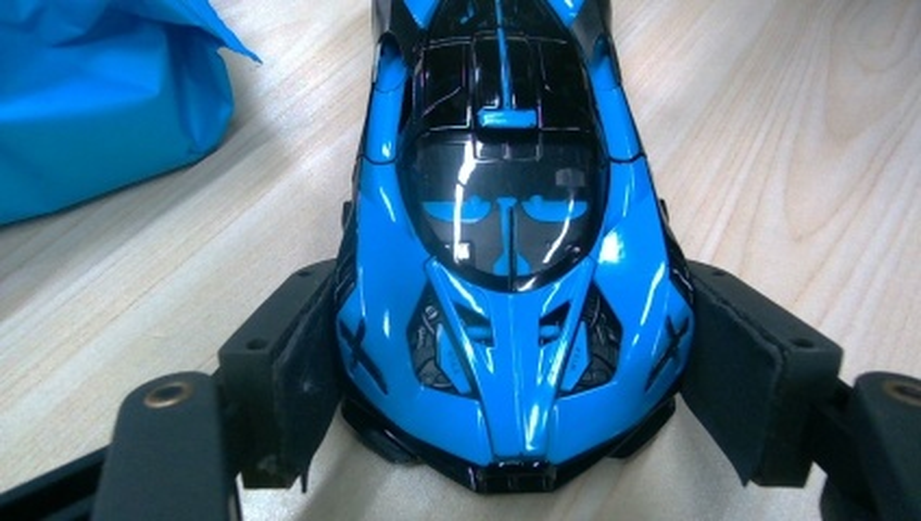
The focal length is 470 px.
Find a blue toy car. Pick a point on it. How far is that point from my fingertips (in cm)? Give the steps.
Where the fingertips would meet: pixel (501, 292), depth ≈ 11.4 cm
Blue toy car: pixel (515, 291), depth ≈ 7.9 cm
Ahead = object depth − fingertip depth = 7.9 − 11.4 = -3.5 cm
Right of the fingertips ≈ 0.0 cm
Down from the fingertips ≈ -0.2 cm
Distance = √(ahead² + right² + down²) = √((-3.5)² + 0.0² + (-0.2)²) = 3.5 cm
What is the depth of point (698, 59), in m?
0.158
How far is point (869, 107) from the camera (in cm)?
14.8
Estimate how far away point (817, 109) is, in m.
0.147
